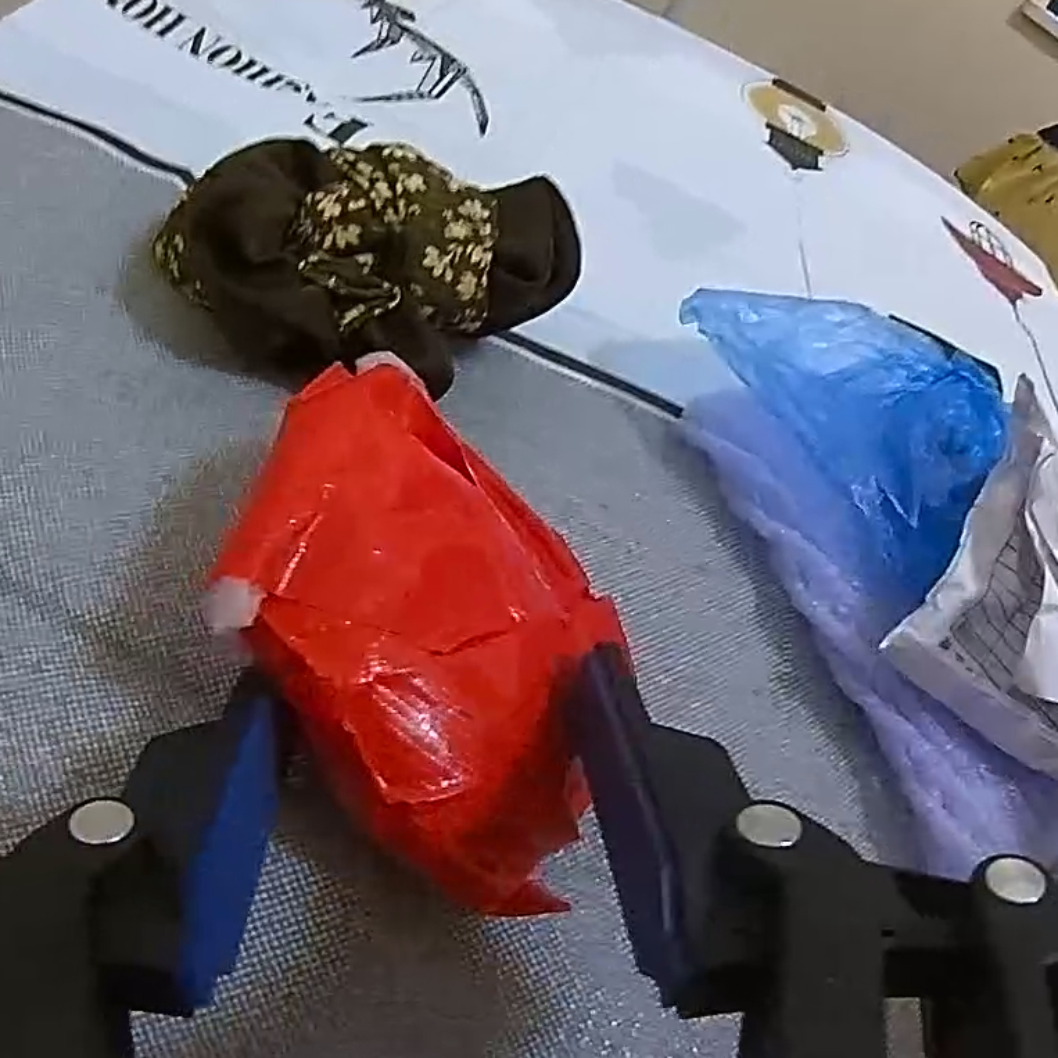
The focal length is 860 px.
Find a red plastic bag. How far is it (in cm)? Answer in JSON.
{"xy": [420, 610], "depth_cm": 11.4}
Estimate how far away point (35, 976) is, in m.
0.06
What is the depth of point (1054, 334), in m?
0.35
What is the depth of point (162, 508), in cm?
14.9
